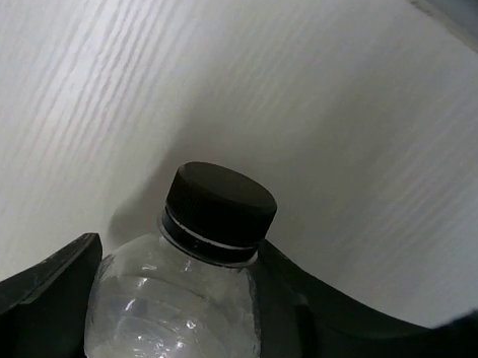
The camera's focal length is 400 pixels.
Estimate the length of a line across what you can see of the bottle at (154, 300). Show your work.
Real span ≈ 5.0 cm
Endpoints: (92, 293), (255, 313)
Span in pixels = √((255 - 92)² + (313 - 293)²) = 164 px
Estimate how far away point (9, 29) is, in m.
0.135
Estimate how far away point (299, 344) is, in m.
0.075
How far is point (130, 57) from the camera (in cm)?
13.3
